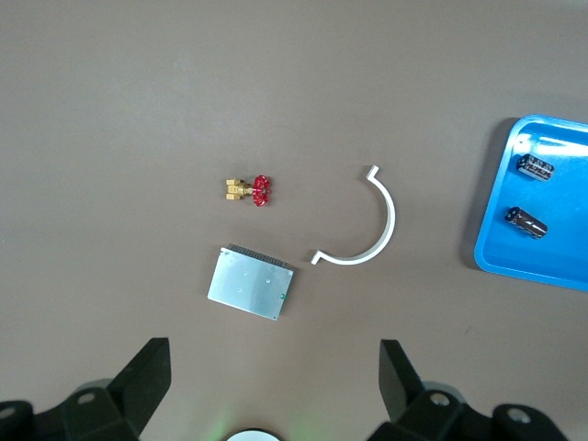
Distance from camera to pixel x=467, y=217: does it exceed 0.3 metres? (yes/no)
Yes.

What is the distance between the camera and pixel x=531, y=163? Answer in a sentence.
Its depth is about 0.564 metres.

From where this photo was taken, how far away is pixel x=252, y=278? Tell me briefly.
Depth: 0.616 metres.

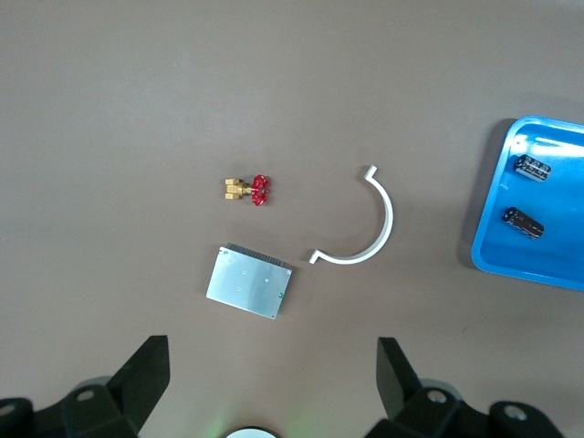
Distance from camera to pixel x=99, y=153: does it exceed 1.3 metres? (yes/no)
No.

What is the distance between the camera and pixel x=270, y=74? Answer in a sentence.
Its depth is about 0.587 metres.

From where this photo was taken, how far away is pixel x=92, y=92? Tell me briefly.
Depth: 0.604 metres.

